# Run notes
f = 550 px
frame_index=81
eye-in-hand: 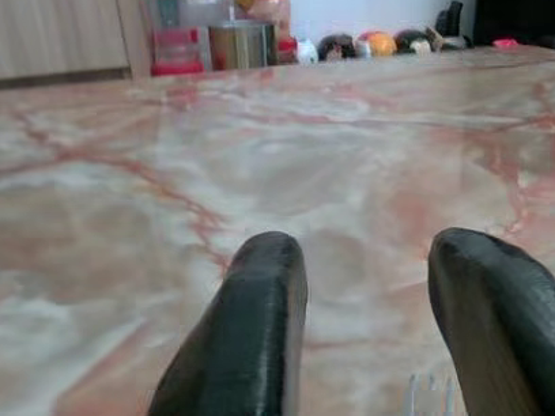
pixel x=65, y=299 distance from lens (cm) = 25.8
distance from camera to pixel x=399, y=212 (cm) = 31.4
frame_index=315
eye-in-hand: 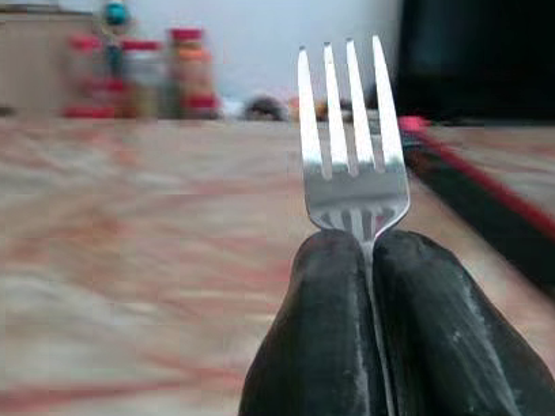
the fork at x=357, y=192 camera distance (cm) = 11.9
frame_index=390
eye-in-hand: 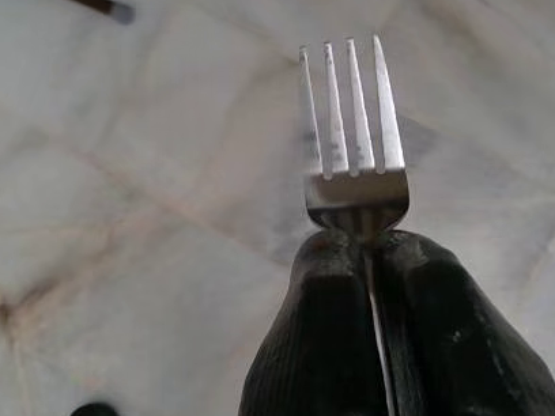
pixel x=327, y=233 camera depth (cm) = 9.3
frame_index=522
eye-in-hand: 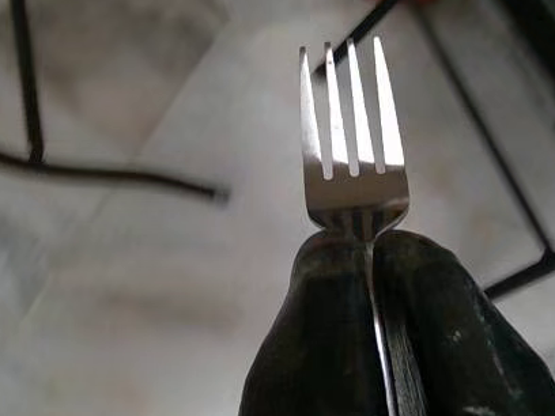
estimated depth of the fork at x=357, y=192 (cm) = 11.2
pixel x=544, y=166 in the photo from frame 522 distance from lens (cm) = 80.9
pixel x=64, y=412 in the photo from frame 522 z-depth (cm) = 60.8
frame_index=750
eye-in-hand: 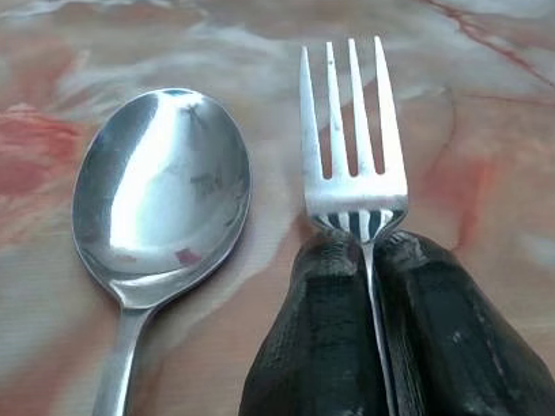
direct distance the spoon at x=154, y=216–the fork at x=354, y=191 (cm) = 4.8
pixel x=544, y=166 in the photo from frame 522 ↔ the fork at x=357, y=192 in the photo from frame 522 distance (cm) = 80.1
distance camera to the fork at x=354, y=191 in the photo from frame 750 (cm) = 13.0
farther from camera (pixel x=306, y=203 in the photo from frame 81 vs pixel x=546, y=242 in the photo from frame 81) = pixel x=306, y=203 in the photo from frame 81
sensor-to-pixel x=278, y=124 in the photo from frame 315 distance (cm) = 88.4
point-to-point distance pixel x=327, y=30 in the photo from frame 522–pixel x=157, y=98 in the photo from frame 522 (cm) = 28.5
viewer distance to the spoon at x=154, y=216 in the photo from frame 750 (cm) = 10.9
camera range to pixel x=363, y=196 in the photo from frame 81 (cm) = 33.9
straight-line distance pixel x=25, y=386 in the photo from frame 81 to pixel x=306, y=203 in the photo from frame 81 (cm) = 18.2
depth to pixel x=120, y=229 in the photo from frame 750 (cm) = 10.8
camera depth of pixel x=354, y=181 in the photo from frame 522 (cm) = 11.3
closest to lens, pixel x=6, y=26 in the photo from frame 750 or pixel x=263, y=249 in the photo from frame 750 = pixel x=263, y=249 in the photo from frame 750
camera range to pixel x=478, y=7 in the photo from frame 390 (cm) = 72.0
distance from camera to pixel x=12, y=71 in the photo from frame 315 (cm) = 98.3
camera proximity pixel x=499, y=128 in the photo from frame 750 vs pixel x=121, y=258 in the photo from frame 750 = pixel x=121, y=258 in the photo from frame 750
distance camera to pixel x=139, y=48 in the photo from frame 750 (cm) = 19.4
